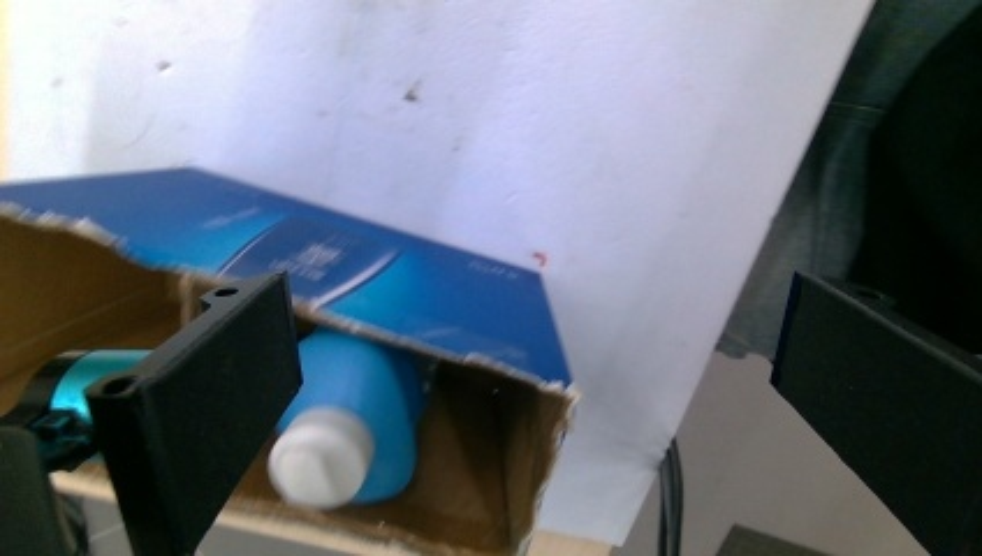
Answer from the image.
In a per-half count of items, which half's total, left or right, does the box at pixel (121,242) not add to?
right

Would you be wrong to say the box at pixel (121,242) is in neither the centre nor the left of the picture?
yes

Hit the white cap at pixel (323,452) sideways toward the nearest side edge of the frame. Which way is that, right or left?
left

